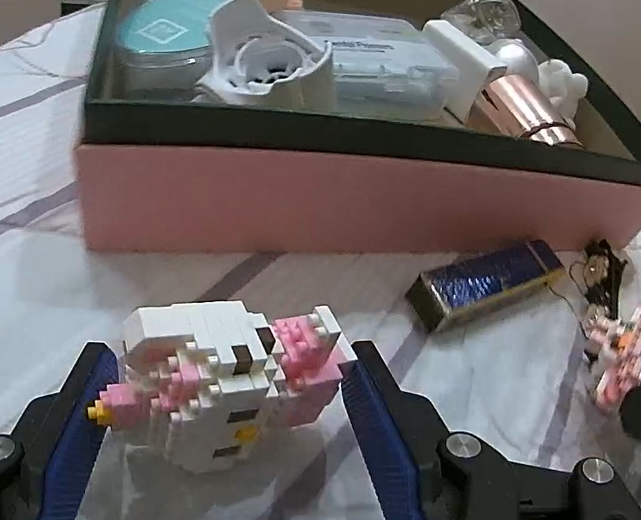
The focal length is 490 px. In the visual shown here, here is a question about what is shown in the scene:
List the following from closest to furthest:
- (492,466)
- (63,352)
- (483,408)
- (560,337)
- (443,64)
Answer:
(492,466)
(63,352)
(483,408)
(560,337)
(443,64)

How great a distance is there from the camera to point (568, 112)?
256 mm

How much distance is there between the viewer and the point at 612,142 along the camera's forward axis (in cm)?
24.7

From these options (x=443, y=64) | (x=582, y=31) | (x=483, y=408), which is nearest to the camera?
(x=483, y=408)

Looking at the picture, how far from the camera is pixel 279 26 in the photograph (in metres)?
0.174

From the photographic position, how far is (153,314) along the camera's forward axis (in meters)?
0.091

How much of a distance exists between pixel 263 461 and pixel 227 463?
0.052 ft

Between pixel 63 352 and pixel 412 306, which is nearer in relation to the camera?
pixel 63 352

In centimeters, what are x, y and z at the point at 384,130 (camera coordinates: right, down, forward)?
(2.0, -3.8, 14.0)

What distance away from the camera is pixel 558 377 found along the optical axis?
17.6cm

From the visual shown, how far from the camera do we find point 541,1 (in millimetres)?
1303

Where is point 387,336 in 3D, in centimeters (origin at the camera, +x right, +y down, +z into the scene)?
(2.3, 2.6, 16.4)

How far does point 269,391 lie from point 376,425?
0.075 feet

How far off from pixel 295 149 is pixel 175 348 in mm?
71

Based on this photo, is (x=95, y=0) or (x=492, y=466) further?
(x=95, y=0)

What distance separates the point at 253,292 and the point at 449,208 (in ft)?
0.253

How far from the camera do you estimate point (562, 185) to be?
181mm

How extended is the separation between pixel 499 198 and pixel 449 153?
37mm

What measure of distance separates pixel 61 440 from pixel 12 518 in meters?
0.019

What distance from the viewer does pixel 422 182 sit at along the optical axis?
159 mm

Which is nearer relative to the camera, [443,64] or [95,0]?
[443,64]

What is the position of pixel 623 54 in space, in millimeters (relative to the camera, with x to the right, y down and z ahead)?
(1182, -717, 1446)

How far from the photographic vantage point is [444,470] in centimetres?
8.0
